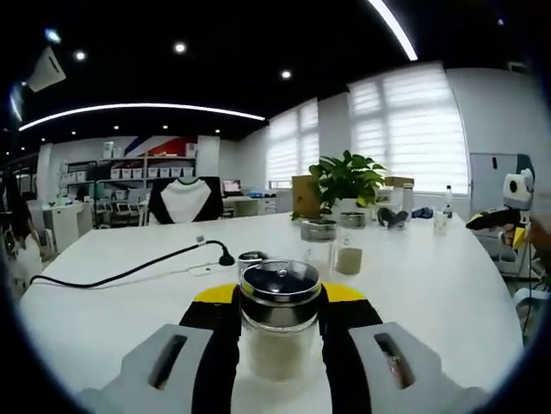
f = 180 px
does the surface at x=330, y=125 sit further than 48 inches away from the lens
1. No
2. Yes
2
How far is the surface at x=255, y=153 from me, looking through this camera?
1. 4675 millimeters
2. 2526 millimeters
1
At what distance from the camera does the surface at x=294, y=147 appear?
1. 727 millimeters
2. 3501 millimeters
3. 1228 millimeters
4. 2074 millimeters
2
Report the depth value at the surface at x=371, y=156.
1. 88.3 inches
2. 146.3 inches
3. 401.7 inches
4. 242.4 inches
1
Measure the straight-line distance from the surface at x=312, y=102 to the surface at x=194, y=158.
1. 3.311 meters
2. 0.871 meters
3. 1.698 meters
1
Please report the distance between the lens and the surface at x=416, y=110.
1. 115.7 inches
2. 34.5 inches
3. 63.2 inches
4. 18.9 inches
3
